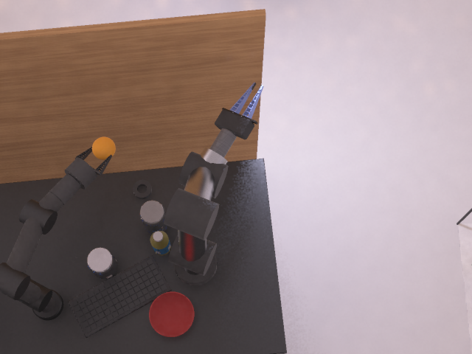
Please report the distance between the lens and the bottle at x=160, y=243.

2.47 metres, roughly.

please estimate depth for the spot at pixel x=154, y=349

The spot at pixel x=154, y=349 sits about 2.49 metres away.

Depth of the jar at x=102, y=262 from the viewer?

That's 2.47 metres.

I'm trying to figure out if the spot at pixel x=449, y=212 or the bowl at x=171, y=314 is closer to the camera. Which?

The closer one is the bowl at x=171, y=314.

